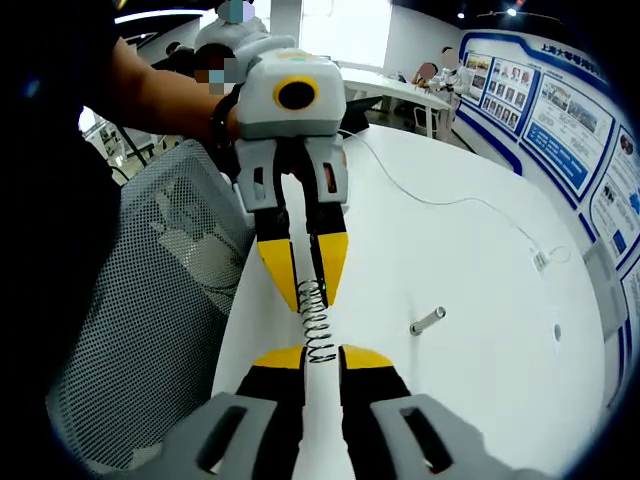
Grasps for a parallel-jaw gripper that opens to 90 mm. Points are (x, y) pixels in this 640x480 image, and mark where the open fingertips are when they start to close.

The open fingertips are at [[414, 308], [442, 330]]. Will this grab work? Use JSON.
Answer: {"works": true}

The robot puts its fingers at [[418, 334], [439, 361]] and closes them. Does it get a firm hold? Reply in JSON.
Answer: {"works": false, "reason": "finger_hits_object"}

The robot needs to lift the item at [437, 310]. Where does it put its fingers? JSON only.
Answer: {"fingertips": [[417, 300], [435, 345]]}

